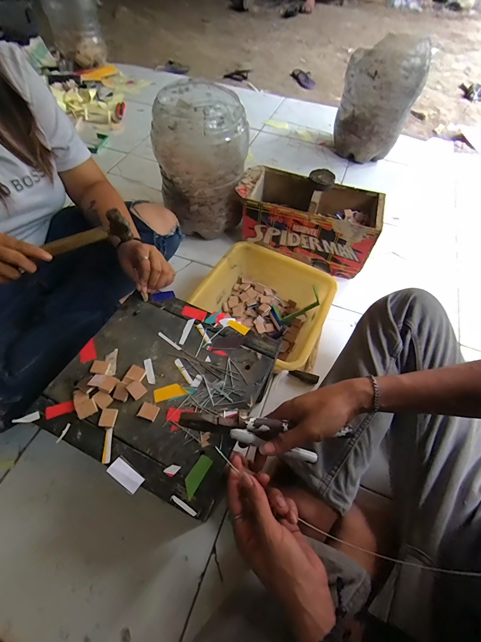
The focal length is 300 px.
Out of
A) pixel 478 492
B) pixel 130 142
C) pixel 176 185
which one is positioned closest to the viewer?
pixel 478 492

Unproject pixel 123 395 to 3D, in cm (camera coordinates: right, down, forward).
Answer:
(-16.7, 10.6, 42.6)

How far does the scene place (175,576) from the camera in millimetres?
478

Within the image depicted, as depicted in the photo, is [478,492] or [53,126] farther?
[53,126]

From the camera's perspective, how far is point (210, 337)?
49.5cm

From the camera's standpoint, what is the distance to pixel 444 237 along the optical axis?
915 millimetres

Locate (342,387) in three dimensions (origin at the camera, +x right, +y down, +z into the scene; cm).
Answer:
(12.7, 8.2, 37.3)

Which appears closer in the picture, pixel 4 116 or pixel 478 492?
pixel 478 492

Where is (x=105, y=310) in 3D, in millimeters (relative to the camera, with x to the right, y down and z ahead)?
(-317, -26, 704)

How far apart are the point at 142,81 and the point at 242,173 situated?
1.080 m

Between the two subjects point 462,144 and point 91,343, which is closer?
point 91,343

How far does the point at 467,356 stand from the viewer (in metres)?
0.737

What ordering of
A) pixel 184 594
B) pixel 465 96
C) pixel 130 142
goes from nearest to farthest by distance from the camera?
pixel 184 594, pixel 130 142, pixel 465 96

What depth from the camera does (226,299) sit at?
0.757 meters

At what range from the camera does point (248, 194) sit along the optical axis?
2.492 feet

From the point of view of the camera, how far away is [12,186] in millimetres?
510

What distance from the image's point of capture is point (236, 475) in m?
0.355

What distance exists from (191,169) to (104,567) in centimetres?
80.9

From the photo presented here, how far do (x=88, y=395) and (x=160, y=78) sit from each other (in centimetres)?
163.8

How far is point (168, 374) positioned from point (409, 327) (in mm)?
399

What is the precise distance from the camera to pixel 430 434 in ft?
1.498

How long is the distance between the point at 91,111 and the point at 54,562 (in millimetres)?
1485

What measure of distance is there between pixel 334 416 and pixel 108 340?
358mm
